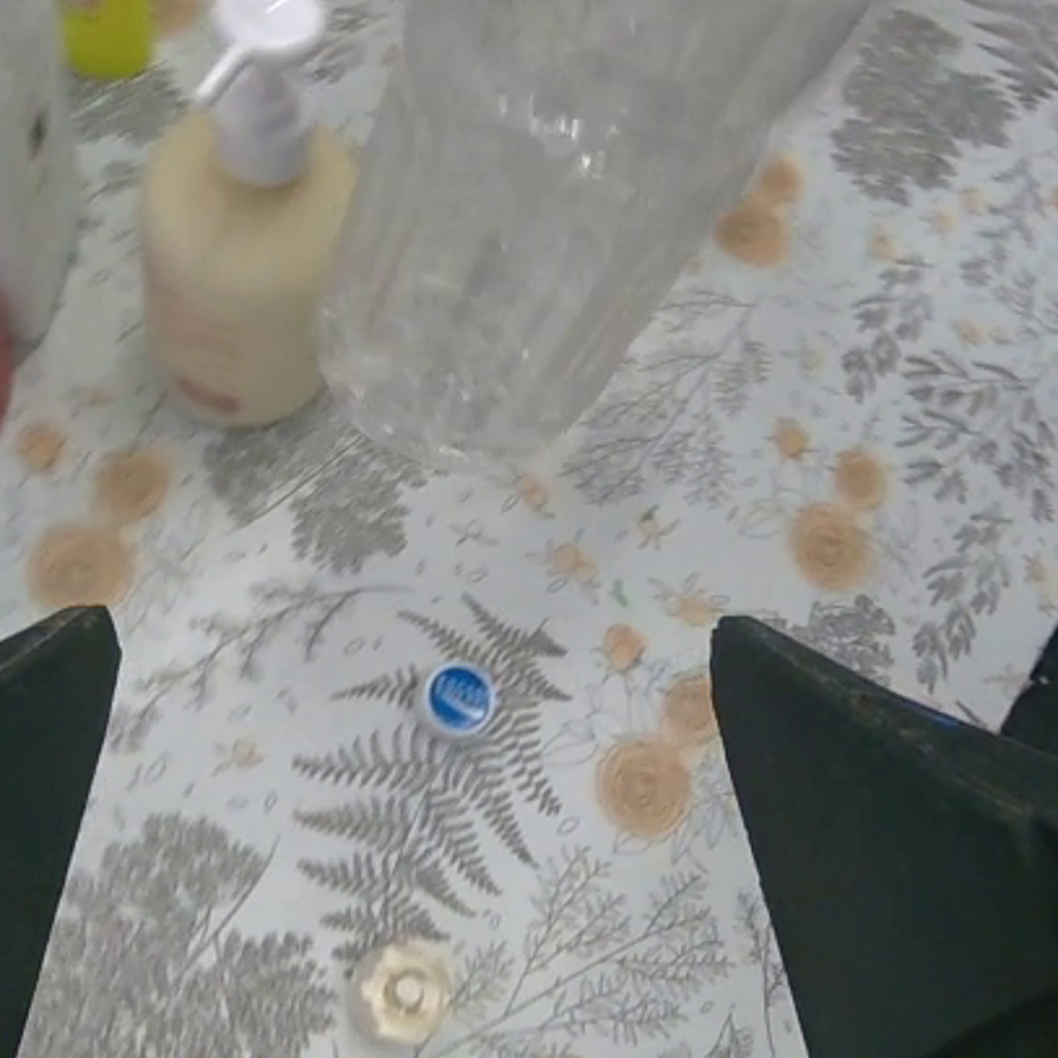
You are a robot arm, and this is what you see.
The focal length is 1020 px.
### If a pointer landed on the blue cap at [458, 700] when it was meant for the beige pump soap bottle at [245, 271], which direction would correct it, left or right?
Left.

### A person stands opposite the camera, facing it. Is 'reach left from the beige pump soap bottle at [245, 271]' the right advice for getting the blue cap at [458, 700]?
Yes.

